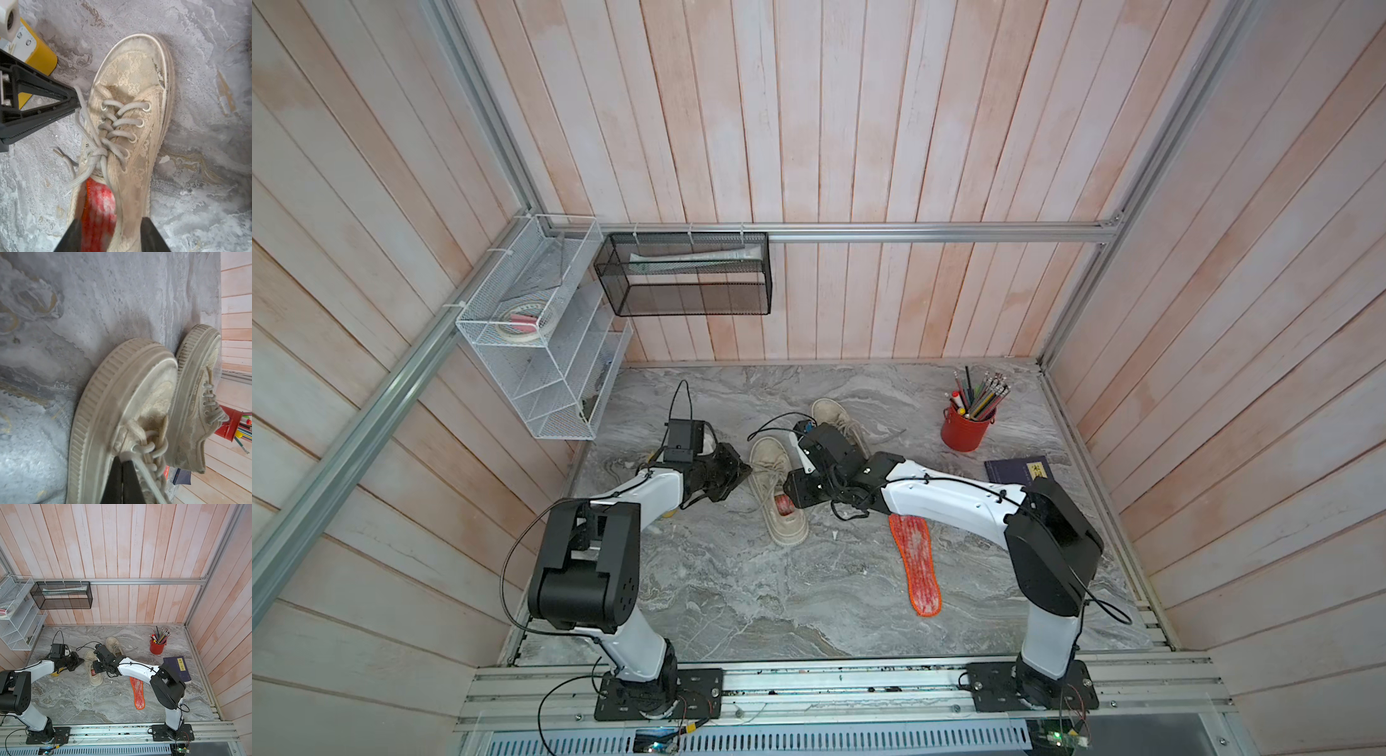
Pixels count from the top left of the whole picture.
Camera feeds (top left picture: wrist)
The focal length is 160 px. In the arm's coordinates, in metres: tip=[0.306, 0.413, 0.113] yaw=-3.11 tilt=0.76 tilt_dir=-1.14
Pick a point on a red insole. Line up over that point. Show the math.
Red insole: at (98, 213)
Where the gripper would land: (124, 217)
Offset right in the image ≈ -0.029 m
Offset up in the image ≈ -0.002 m
Image right, in the arm's axes = (cos(yaw), sin(yaw)) = (cos(-3.11), sin(-3.11)) = (-1.000, -0.032)
Image up, in the arm's axes = (-sin(yaw), cos(yaw)) = (0.032, -1.000)
Move = offset right · image right + offset up · image up = -0.029 · (-1.000, -0.032) + (-0.002) · (0.032, -1.000) = (0.029, 0.003) m
Goal = tip + move = (0.306, 0.413) + (0.029, 0.003) = (0.335, 0.416) m
Length of the move = √(0.029² + 0.003²) = 0.029 m
Lined up to begin with (within 0.02 m)? 0.029 ≥ 0.02, so no
